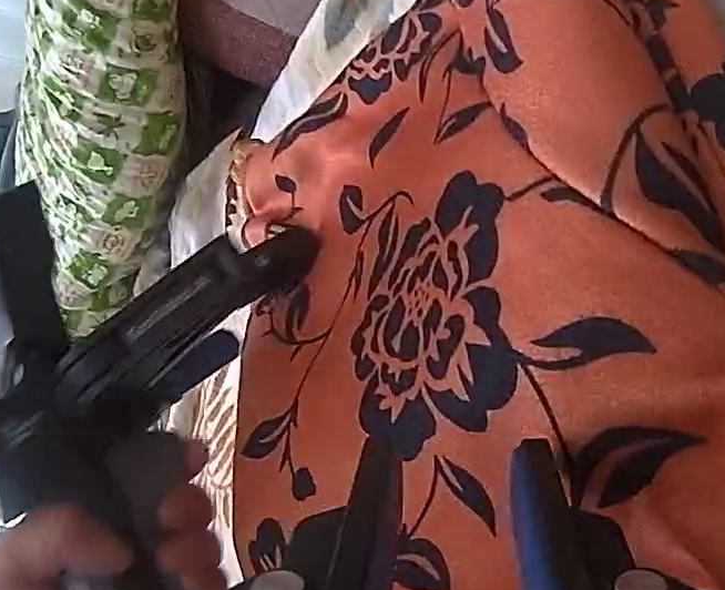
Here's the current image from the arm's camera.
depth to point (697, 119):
13.5 centimeters
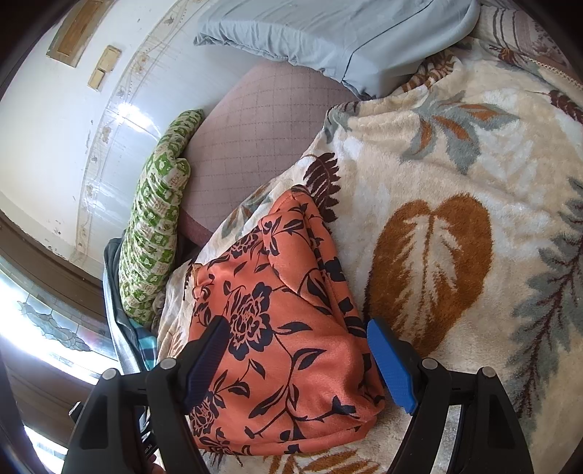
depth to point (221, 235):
45.3 centimeters
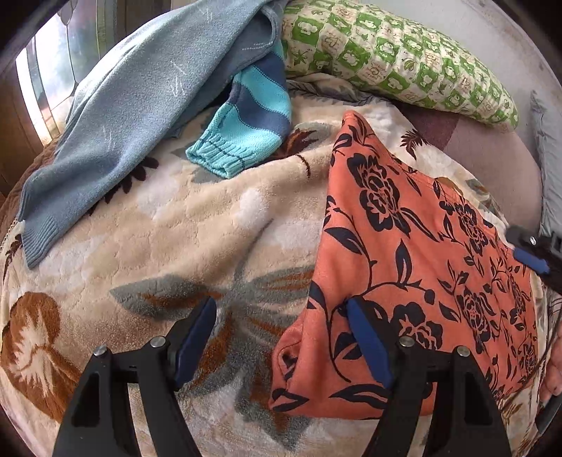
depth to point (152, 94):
15.9 centimeters
